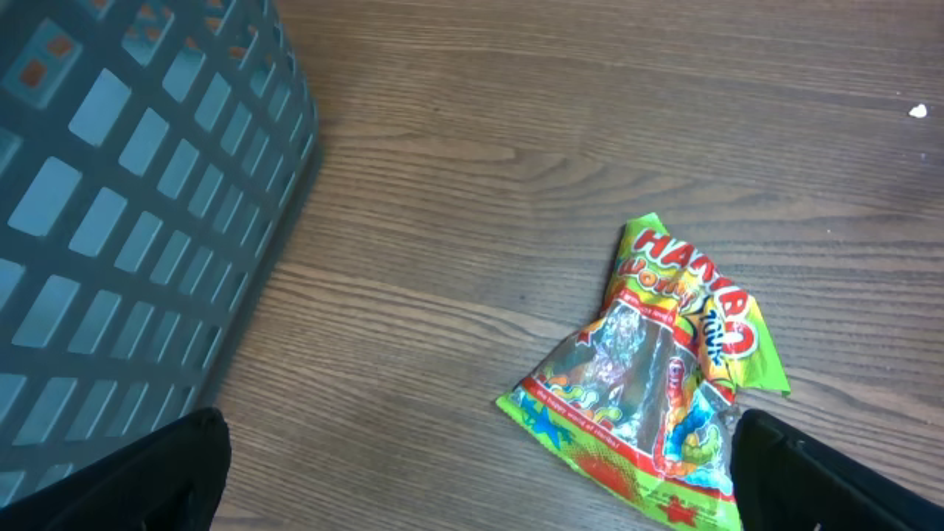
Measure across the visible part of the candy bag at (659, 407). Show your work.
Real span: about 13.4 cm
Edge pixels: (603, 485), (745, 292)
Apparent span = sqrt((745 - 603)^2 + (485 - 292)^2) = 240 px
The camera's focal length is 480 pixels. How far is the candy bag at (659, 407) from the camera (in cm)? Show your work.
Distance from the camera = focal length * real span / apparent span = 480 * 13.4 / 240 = 26.8 cm
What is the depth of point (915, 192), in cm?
32.3
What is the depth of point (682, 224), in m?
0.332
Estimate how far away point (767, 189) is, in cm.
33.4
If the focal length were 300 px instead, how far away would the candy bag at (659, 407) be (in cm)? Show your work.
Distance from the camera = focal length * real span / apparent span = 300 * 13.4 / 240 = 16.8 cm
